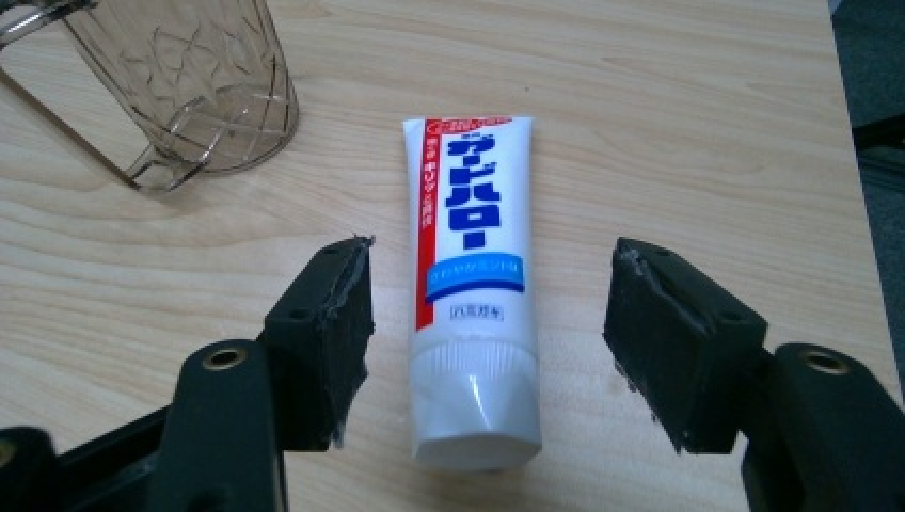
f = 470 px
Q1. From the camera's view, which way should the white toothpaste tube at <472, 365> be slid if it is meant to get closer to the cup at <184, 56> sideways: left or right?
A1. Left.

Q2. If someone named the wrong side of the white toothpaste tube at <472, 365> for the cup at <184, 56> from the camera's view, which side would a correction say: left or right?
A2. Left.

